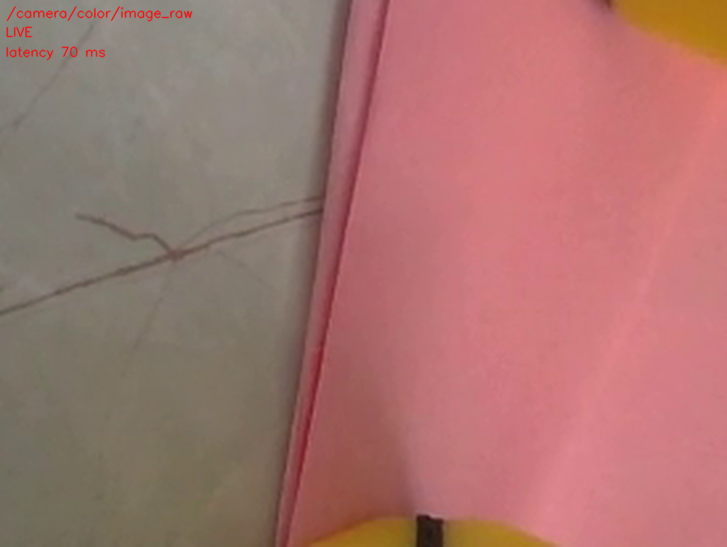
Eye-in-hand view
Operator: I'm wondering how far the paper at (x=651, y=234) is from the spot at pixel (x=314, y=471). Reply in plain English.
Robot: The estimated distance from the paper at (x=651, y=234) to the spot at pixel (x=314, y=471) is 44 millimeters.
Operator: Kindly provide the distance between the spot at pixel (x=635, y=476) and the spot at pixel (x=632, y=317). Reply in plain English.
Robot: The real-world distance between the spot at pixel (x=635, y=476) and the spot at pixel (x=632, y=317) is approximately 18 millimeters.
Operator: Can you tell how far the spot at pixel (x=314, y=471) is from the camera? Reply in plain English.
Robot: The camera is separated from the spot at pixel (x=314, y=471) by 90 millimeters.
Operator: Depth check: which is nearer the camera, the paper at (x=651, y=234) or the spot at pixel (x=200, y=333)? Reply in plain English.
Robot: Checking the paper at (x=651, y=234) against the spot at pixel (x=200, y=333), the one with less depth is the spot at pixel (x=200, y=333).
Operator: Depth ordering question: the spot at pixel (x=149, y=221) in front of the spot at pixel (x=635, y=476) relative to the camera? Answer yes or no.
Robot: Yes
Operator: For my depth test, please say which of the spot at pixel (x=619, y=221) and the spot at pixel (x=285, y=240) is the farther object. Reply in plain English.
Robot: Of the spot at pixel (x=619, y=221) and the spot at pixel (x=285, y=240), the one sitting further away is the spot at pixel (x=619, y=221).
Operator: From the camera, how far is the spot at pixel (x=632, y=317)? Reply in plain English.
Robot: From the look of it, the spot at pixel (x=632, y=317) is 109 millimeters from the camera.
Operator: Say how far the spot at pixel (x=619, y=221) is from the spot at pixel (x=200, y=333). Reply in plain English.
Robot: Measured point to point, the spot at pixel (x=619, y=221) and the spot at pixel (x=200, y=333) are 47 millimeters apart.
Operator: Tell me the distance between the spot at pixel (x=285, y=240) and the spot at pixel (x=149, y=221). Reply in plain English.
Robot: The vector from the spot at pixel (x=285, y=240) to the spot at pixel (x=149, y=221) has a length of 12 millimeters.
